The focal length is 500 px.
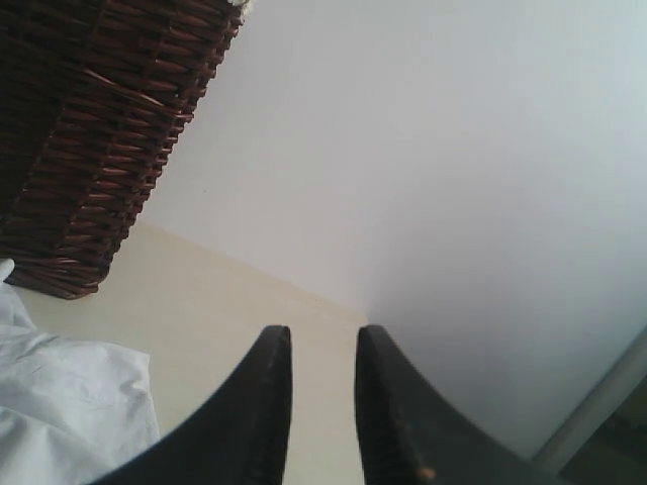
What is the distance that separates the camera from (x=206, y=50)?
1.362ft

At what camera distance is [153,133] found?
43.2cm

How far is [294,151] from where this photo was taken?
686mm

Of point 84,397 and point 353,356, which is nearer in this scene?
point 84,397

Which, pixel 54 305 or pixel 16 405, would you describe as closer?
pixel 16 405

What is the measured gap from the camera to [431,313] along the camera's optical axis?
0.83 m

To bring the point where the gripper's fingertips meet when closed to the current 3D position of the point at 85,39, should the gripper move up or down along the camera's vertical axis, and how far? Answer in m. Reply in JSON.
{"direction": "up", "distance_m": 0.170}

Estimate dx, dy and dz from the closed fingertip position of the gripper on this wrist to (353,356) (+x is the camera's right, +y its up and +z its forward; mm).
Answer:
(42, -150, 569)

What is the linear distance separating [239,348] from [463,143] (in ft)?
1.37

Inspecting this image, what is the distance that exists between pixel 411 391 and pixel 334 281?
702mm

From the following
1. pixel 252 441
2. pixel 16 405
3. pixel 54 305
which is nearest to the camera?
pixel 252 441

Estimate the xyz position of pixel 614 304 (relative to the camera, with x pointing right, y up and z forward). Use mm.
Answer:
(500, -139, 860)

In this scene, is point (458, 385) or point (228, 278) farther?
point (458, 385)

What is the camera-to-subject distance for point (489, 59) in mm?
667

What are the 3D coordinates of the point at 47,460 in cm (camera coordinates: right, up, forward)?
(-17.3, -14.9, 31.7)

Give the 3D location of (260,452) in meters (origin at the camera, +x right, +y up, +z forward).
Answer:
(-0.008, -0.031, 0.069)

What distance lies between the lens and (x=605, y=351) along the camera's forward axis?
2.964ft

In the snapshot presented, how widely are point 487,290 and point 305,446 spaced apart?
18.26 inches

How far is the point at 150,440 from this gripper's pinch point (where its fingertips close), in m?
0.31

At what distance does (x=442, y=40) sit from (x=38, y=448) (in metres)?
0.61

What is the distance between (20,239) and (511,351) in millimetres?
769

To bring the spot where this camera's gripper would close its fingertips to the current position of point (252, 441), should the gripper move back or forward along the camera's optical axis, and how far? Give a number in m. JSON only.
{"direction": "back", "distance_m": 0.050}

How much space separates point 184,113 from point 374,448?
0.39 m

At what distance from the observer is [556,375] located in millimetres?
912

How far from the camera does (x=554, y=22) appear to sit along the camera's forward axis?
657mm

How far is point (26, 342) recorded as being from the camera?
1.305 ft

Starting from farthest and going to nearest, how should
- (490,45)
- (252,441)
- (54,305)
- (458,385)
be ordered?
(458,385), (490,45), (54,305), (252,441)
